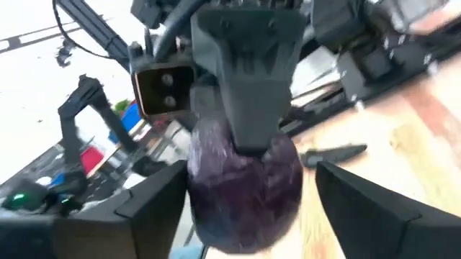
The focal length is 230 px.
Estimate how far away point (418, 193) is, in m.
0.24
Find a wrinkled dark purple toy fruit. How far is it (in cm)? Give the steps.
Location: (245, 189)
Edge pixels: (189, 182), (300, 197)
Span in pixels = √((300 − 189)² + (197 − 182)²) = 112 px
Real span ≈ 4.5 cm
Depth = focal length × real span / span in pixels = 230 × 4.5 / 112 = 9.2 cm
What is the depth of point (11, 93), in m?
3.35
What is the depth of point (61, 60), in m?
3.65
